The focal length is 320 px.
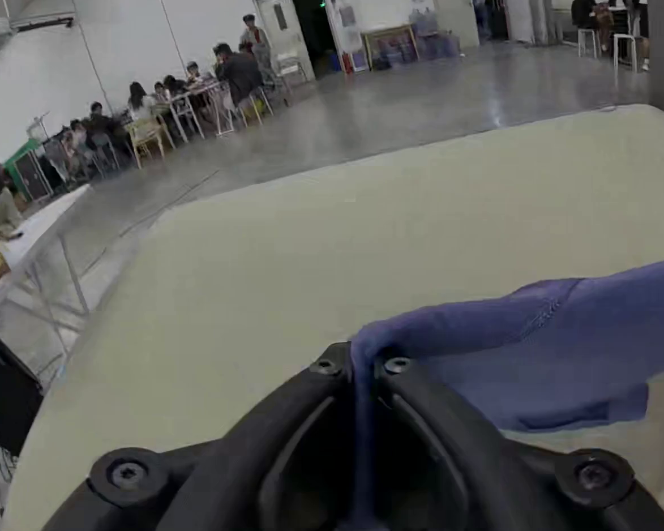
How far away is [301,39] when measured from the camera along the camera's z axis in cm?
531.2

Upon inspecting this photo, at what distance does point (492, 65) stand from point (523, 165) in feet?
14.239

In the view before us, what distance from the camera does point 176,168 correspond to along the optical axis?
3.575 metres

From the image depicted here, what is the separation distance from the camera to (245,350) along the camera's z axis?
536mm

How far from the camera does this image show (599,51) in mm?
3069

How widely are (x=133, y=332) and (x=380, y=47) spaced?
608.5 cm

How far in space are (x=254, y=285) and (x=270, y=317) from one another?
0.362ft

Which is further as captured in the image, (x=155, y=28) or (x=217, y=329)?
(x=155, y=28)

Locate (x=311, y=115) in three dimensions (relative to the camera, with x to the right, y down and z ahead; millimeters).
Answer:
(-277, -1811, 3629)

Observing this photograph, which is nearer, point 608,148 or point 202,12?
point 608,148

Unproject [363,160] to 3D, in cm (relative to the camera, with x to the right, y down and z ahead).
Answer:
(9.7, -33.0, 97.4)

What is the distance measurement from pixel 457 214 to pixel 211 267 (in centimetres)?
58.0

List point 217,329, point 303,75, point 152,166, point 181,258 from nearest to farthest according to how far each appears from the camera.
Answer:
point 217,329 < point 181,258 < point 152,166 < point 303,75

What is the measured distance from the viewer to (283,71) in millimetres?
5456

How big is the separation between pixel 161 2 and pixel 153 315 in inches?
294.25

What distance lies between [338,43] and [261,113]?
2.558 metres

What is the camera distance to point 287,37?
527.9cm

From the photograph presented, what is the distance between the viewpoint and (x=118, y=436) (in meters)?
0.442

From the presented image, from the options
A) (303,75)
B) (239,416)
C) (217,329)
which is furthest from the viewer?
(303,75)

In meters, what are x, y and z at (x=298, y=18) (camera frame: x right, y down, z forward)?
(-0.762, -4.809, 5.049)

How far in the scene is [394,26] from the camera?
15.398 ft

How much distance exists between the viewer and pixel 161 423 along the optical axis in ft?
1.487

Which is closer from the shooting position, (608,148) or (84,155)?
(608,148)
